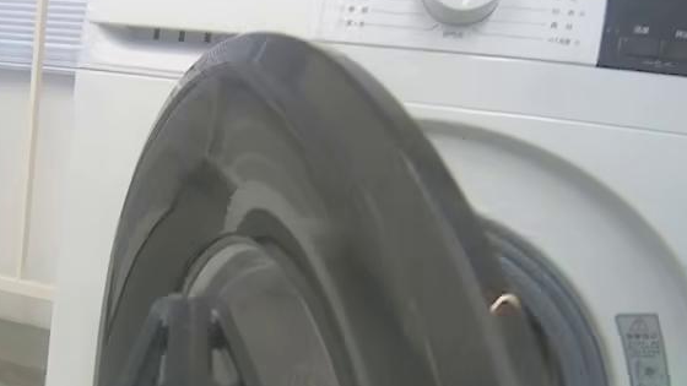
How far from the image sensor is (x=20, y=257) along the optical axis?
4.174ft

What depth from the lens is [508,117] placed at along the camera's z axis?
1.522 feet

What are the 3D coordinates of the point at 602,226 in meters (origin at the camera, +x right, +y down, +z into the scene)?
(0.181, 0.026, 0.483)

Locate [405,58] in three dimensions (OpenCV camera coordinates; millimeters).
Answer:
(41, -95, 461)

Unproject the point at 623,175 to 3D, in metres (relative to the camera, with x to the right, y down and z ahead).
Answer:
(0.185, -0.009, 0.463)

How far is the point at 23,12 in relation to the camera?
1.254 meters

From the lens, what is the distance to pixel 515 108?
462 mm

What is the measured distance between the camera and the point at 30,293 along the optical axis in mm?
1284

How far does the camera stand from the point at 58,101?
124.7cm

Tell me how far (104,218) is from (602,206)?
37.7cm

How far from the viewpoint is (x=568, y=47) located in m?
0.460

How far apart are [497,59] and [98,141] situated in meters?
0.308

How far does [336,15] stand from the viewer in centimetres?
45.8

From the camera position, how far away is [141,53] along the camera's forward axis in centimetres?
46.6
